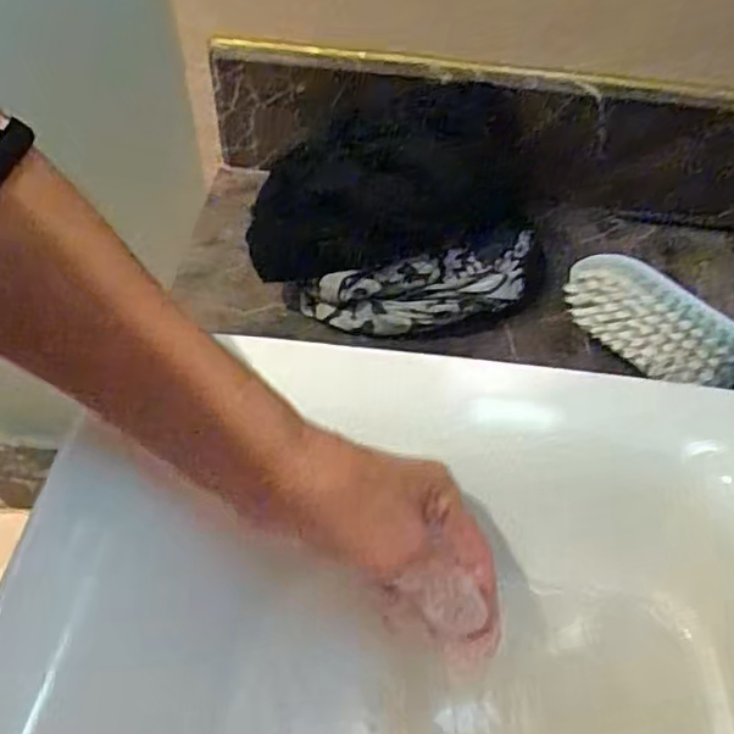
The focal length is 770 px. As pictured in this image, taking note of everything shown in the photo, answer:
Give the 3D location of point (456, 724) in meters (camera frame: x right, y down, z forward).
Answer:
(0.036, 0.143, 0.309)

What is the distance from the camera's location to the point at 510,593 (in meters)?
0.341

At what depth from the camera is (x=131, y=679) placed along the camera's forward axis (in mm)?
302

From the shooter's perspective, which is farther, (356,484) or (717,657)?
(717,657)

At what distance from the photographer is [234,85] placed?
51.3 cm

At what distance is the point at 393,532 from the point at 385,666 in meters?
0.072

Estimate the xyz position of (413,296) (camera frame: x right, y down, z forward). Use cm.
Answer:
(2.8, -4.2, 46.1)

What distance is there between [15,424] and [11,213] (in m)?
0.836

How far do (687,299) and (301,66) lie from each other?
0.275 metres

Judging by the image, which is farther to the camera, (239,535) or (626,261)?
(626,261)

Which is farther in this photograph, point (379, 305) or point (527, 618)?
point (379, 305)

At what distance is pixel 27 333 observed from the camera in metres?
0.280

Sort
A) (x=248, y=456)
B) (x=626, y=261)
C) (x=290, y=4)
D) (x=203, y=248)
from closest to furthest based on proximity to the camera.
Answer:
1. (x=248, y=456)
2. (x=626, y=261)
3. (x=290, y=4)
4. (x=203, y=248)

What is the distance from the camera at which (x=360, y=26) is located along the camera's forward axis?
1.579 feet

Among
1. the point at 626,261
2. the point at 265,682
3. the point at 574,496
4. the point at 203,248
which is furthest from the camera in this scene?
the point at 203,248

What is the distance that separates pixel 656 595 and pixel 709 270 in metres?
0.253

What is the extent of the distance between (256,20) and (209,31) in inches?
1.51

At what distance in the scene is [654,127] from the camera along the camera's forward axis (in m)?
0.461

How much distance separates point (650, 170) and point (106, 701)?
1.350 ft

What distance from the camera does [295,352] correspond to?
365 millimetres

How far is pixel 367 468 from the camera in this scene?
0.946ft

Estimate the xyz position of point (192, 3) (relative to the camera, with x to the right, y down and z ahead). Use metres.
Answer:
(-0.111, -0.232, 0.494)

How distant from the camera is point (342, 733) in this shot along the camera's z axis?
1.006ft
